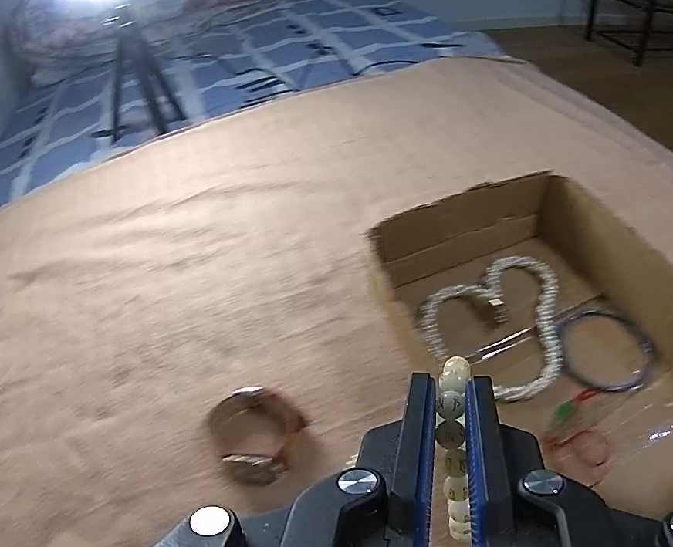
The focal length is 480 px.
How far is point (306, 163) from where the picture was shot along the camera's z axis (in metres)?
0.50

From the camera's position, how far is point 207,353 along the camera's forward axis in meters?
0.34

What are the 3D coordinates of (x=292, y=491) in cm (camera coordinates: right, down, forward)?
(-3.1, 12.6, 25.8)

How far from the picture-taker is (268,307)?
36.3cm

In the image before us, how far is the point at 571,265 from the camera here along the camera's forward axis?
0.34 meters

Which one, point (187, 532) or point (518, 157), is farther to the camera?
point (518, 157)

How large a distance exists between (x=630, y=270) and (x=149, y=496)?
0.36 m

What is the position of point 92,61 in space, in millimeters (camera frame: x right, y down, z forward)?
(-617, -489, 957)

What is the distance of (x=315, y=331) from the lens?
341 mm

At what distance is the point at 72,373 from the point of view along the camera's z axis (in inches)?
13.23

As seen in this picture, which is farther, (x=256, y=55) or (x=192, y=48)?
(x=192, y=48)

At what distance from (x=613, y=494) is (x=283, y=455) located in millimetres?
192

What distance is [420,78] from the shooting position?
0.63 m

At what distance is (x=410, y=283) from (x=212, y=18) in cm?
100.1

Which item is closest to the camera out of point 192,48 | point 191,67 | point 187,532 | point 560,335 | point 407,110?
point 187,532

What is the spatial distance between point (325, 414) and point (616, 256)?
23.2 cm

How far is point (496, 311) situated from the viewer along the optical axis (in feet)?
1.01

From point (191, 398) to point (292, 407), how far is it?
0.271 ft

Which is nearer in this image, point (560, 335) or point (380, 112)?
point (560, 335)

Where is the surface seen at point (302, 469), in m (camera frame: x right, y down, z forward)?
(-0.024, 0.115, 0.267)

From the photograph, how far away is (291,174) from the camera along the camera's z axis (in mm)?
489

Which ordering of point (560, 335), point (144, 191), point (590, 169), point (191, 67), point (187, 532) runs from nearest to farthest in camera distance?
point (187, 532) < point (560, 335) < point (590, 169) < point (144, 191) < point (191, 67)

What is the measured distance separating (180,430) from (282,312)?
0.12 meters
